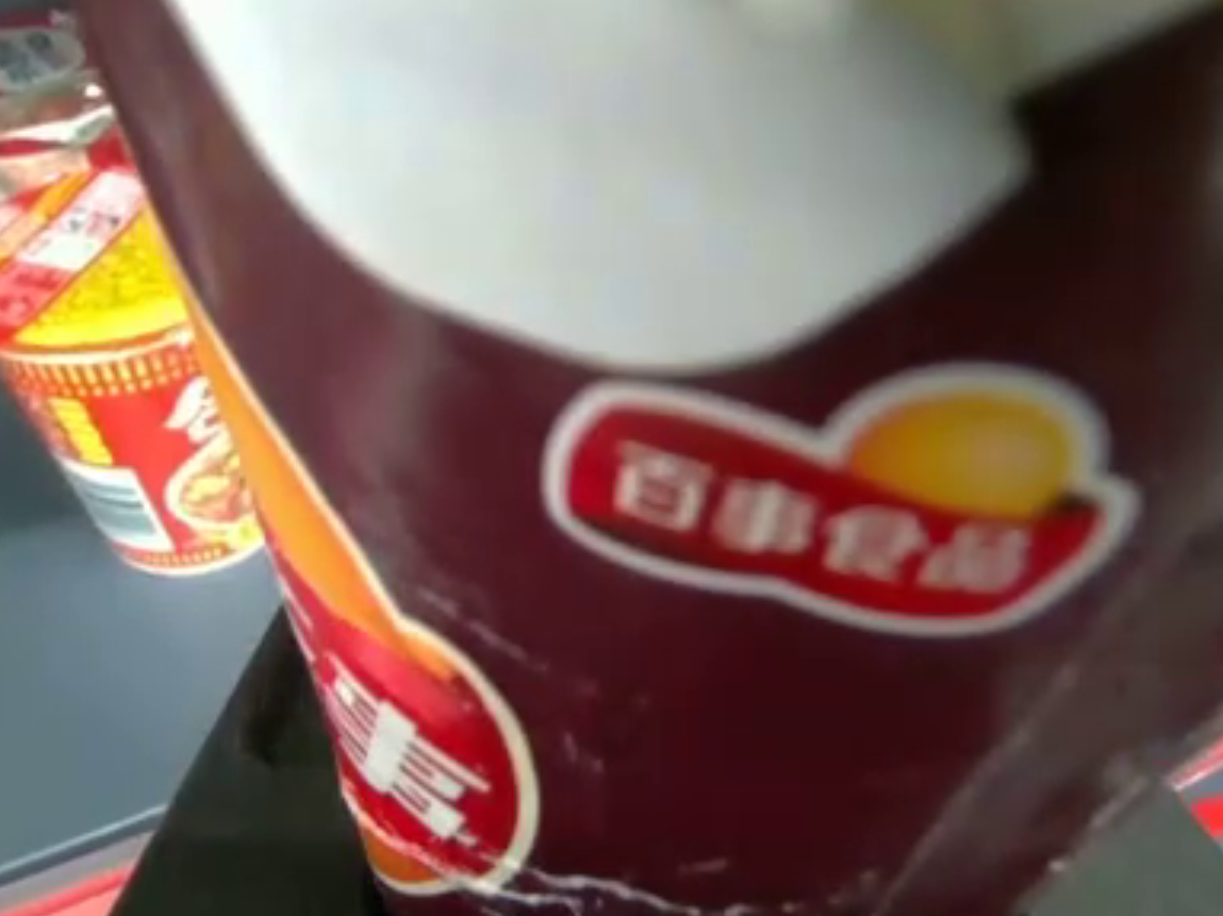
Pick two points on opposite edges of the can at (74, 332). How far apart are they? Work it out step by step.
Real size ≈ 12.1 cm
Edges: (19, 196), (172, 571)
Size in pixels = √((172 - 19)² + (571 - 196)²) = 405 px
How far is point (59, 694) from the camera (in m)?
0.319
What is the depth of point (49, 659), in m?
0.327
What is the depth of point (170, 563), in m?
0.345
